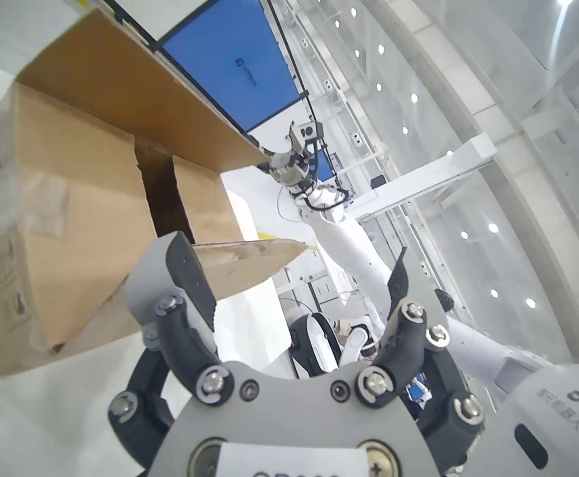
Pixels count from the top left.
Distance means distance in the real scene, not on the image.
[INFO] point (334, 136) ↔ point (531, 235) distance: 5.61 metres
[INFO] point (334, 136) camera depth: 6.47 metres
[INFO] point (93, 189) depth (from camera): 0.19 metres
[INFO] range to point (531, 235): 4.69 metres
[INFO] depth reading for point (378, 15): 5.59 metres
